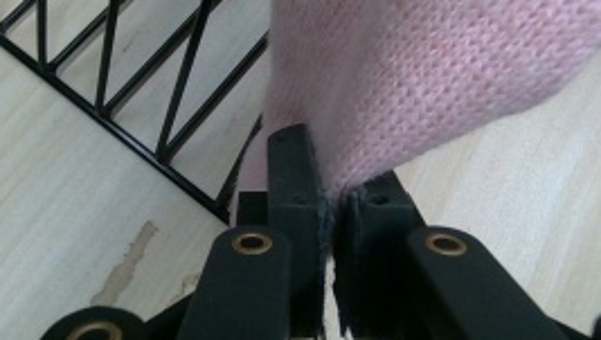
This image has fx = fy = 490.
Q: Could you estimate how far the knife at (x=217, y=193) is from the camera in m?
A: I don't see a knife.
